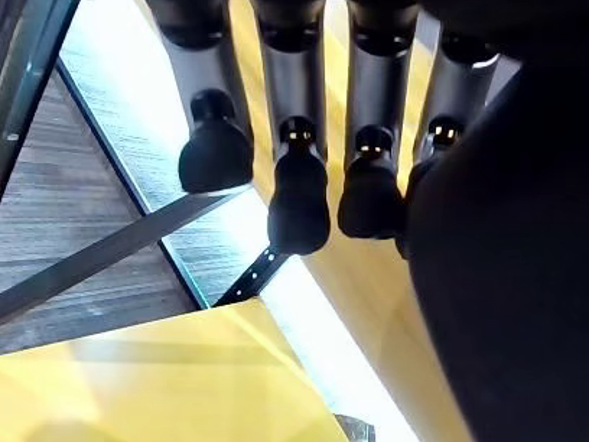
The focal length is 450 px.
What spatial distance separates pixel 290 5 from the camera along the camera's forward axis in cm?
8.2

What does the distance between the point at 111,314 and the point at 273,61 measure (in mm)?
832

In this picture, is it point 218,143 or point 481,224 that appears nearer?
point 481,224

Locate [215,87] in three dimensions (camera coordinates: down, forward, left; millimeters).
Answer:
(-28, 103, 16)

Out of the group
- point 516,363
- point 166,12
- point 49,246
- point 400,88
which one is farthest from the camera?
point 49,246

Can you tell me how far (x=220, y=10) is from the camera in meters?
0.092

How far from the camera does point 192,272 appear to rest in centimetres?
99.9

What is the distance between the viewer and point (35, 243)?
0.857m

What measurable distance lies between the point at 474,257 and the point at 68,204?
0.995 metres

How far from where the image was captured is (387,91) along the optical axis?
4.27 inches

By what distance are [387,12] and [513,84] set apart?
1.16 inches

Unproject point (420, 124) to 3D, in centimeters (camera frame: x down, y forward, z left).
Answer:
(-2.6, 12.5, -3.5)

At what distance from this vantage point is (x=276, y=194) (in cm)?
11.5

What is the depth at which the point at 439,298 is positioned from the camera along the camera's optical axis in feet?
0.258

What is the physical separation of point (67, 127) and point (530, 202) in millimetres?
1186

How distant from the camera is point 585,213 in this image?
5.4cm

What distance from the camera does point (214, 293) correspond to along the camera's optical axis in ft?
3.260

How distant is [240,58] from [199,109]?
0.063 m

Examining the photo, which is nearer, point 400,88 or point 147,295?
point 400,88

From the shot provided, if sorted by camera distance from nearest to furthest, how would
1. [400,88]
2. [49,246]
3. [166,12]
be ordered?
[166,12] → [400,88] → [49,246]

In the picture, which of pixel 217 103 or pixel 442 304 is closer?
pixel 442 304

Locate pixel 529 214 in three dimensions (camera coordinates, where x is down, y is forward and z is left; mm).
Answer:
(-1, 61, -33)
